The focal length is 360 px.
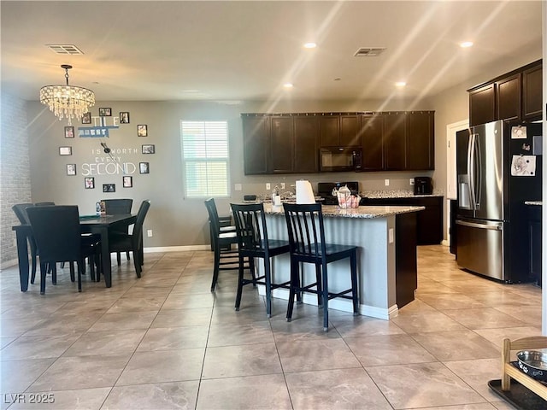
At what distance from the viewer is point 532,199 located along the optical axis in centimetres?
396

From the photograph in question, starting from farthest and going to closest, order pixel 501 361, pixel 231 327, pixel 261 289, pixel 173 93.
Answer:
pixel 173 93, pixel 261 289, pixel 231 327, pixel 501 361

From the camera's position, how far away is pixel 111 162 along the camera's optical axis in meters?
6.35

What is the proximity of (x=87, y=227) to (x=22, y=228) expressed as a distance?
811 mm

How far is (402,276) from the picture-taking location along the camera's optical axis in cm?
322

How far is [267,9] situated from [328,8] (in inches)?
21.1

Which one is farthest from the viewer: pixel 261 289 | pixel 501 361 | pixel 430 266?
pixel 430 266

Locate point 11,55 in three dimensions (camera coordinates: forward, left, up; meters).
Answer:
(4.04, 2.96, 1.68)

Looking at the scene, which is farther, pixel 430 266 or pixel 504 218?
pixel 430 266

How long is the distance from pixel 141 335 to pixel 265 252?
119 centimetres

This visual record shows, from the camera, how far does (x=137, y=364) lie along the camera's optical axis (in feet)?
7.68

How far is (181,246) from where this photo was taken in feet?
21.5

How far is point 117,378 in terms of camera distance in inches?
85.1

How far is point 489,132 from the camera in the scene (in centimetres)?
402

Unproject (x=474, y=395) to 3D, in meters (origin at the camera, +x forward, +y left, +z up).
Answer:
(1.89, -1.06, -1.01)

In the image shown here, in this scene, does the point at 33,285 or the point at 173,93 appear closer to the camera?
the point at 33,285

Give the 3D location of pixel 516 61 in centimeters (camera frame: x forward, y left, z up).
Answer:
(455, -310, 184)

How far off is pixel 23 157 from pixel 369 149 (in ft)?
19.8

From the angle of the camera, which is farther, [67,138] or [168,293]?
[67,138]

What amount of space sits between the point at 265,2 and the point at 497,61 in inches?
137

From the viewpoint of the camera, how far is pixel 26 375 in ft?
7.34

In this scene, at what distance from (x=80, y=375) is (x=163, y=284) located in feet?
6.92

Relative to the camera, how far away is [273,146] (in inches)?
253
